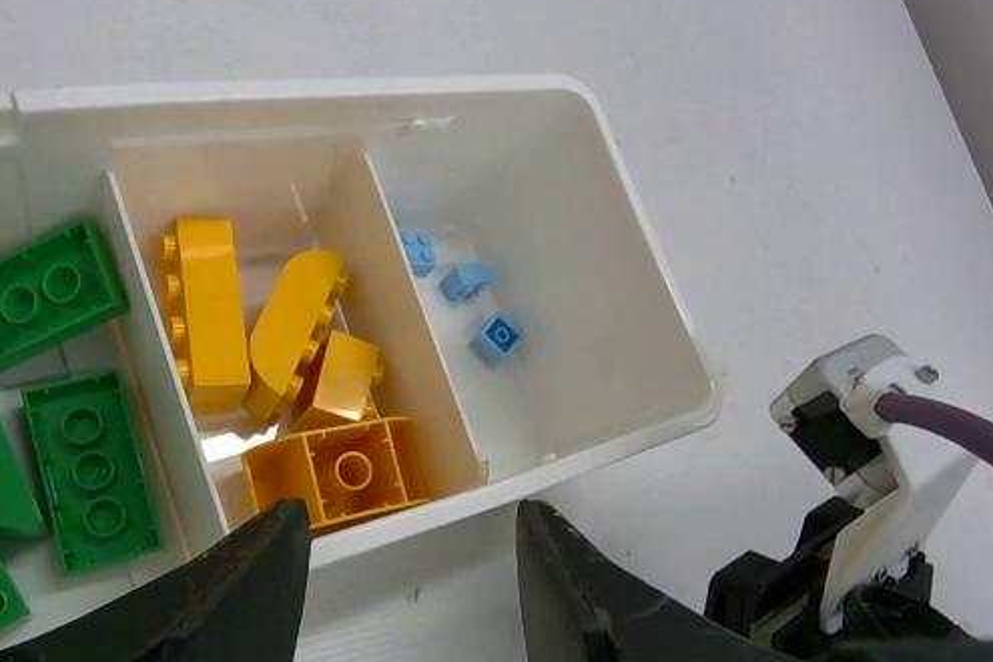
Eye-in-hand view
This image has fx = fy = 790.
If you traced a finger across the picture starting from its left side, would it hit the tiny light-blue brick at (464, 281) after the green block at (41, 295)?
yes
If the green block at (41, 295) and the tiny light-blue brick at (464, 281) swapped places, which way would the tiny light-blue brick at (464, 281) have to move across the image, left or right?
left
